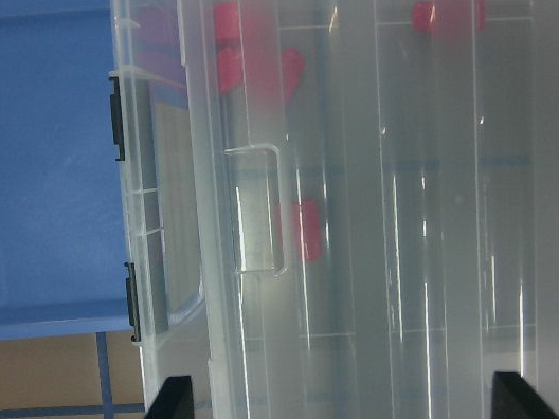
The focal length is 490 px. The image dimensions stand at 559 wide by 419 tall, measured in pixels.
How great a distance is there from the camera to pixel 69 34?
1.588 feet

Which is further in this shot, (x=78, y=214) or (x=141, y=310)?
(x=78, y=214)

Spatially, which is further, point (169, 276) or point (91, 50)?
point (91, 50)

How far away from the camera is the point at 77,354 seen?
522 mm

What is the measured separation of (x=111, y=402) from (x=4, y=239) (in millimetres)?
202

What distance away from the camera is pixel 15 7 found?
1.567 ft

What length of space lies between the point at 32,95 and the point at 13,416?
337 millimetres

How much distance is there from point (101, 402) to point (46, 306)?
0.386 ft

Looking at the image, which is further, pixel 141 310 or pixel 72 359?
pixel 72 359

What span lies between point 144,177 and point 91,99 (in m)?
0.204

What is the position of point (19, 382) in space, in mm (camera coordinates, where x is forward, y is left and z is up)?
(529, 274, -183)

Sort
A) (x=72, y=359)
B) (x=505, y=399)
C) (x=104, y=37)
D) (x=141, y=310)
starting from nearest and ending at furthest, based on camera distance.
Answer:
1. (x=505, y=399)
2. (x=141, y=310)
3. (x=104, y=37)
4. (x=72, y=359)

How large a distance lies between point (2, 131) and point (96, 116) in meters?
0.095

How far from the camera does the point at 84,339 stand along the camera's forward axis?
1.703 feet

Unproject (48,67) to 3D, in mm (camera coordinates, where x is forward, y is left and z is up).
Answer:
(488, 225, 139)

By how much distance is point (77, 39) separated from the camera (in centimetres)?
48.4

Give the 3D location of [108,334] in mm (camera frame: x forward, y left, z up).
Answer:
(517, 177, -130)

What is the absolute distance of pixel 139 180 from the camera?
0.328 meters

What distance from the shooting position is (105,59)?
0.485 m

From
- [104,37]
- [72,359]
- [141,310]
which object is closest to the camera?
[141,310]

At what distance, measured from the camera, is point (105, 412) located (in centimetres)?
53.0

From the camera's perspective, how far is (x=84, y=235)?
0.505 m

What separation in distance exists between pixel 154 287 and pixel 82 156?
217 millimetres
